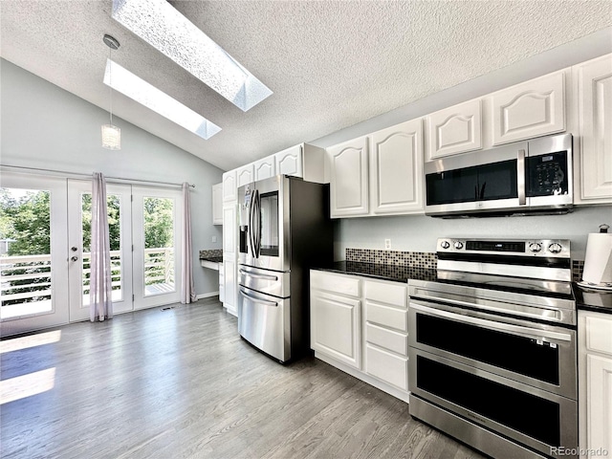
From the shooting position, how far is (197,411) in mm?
1894

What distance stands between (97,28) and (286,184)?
2.32 m

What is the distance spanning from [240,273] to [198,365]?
3.40ft

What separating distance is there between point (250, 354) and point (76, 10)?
143 inches

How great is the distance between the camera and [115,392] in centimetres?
213

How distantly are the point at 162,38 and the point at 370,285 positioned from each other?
2.96 meters

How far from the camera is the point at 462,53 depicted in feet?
6.24

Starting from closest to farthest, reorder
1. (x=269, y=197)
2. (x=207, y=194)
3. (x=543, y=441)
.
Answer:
(x=543, y=441) → (x=269, y=197) → (x=207, y=194)

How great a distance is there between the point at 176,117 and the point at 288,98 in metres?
2.09

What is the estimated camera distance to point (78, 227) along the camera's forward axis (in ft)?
12.6

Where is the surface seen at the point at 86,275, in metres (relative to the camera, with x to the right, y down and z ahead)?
(-3.34, 0.70, 3.90)

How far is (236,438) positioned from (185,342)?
5.62 ft

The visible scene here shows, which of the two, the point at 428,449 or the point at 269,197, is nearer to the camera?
the point at 428,449

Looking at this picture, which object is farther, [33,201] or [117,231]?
[117,231]

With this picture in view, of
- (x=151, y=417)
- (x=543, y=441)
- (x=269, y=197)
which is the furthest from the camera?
(x=269, y=197)

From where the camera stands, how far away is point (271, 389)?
215 cm

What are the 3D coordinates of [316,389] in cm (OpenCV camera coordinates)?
(9, 134, 215)

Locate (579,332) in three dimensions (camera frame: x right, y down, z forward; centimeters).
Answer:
(131, 49, 123)

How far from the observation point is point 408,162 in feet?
6.98

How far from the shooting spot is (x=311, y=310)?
2.61 metres

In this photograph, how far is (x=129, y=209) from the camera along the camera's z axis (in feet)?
14.0

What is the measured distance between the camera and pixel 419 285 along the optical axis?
177cm

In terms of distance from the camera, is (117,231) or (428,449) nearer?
(428,449)
